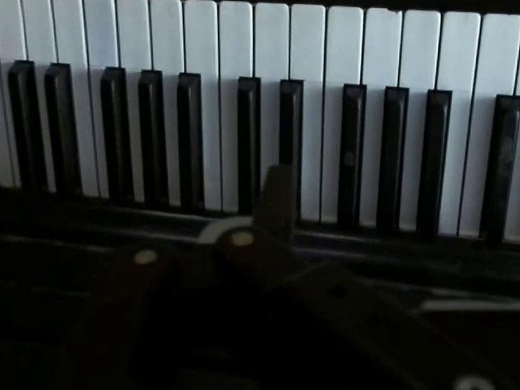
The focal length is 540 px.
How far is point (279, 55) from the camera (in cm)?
34.6
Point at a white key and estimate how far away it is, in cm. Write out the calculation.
Location: (306, 23)
Endpoints: (303, 219), (308, 4)
Size in pixels = sqrt((308 - 303)^2 + (219 - 4)^2) = 215 px
Actual size: about 14.4 cm
Depth = focal length * actual size / size in pixels = 540 * 14.4 / 215 = 36.2 cm
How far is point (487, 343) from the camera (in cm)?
9.0
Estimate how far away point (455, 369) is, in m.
0.072
